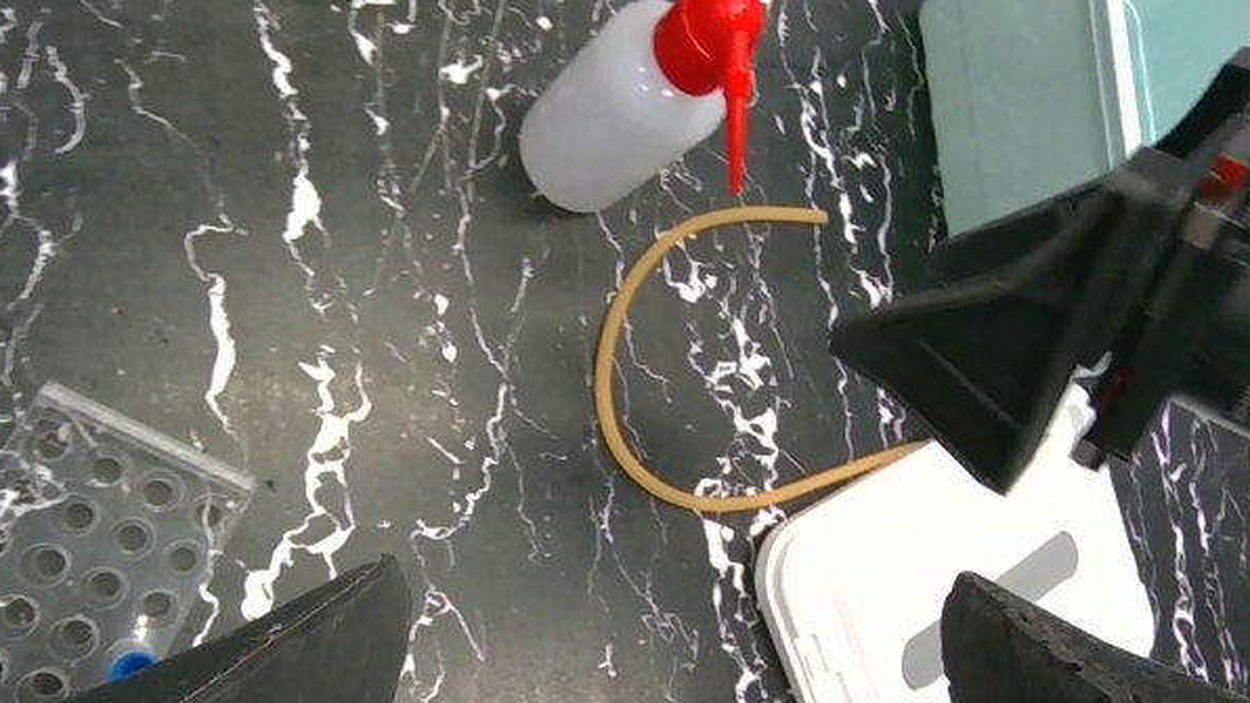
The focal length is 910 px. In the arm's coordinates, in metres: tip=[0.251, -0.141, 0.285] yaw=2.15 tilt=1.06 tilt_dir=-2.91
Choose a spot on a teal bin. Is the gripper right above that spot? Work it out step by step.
Teal bin: pixel (1079, 49)
Where the gripper would land: (339, 567)
Error right in the picture ~ 0.330 m
Error up in the picture ~ 0.266 m
Picture right, in the arm's axes = (cos(yaw), sin(yaw)) = (cos(2.15), sin(2.15)) = (-0.547, 0.837)
Picture up, in the arm's axes = (-sin(yaw), cos(yaw)) = (-0.837, -0.547)
Move = error right * picture right + error up * picture up = 0.330 * (-0.547, 0.837) + 0.266 * (-0.837, -0.547) = (-0.403, 0.131) m
New position = tip + move = (0.251, -0.141) + (-0.403, 0.131) = (-0.152, -0.010) m
Distance to move = sqrt((-0.403)**2 + 0.131**2) = 0.424 m
Lined up (within 0.02 m)? 0.424 >= 0.02, so no
